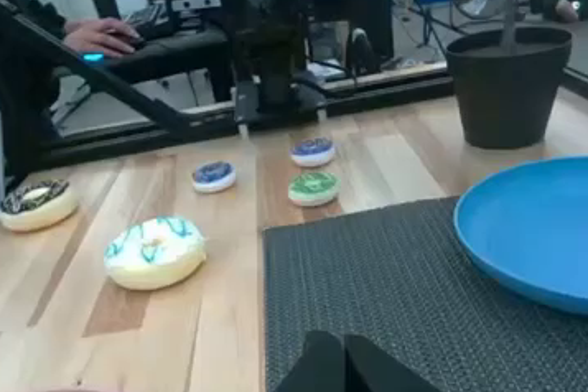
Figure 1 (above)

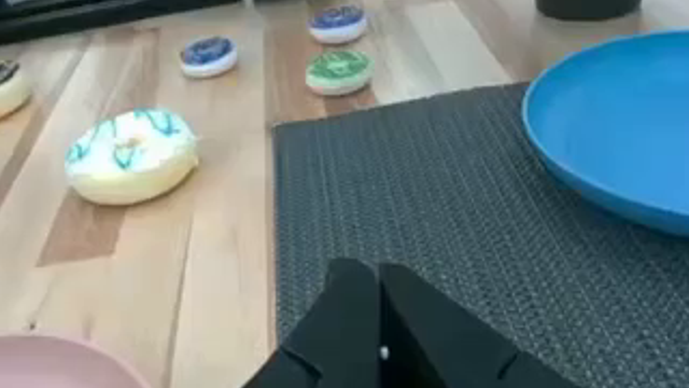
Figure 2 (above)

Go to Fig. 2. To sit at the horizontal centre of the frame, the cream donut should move right.
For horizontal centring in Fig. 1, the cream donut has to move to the right.
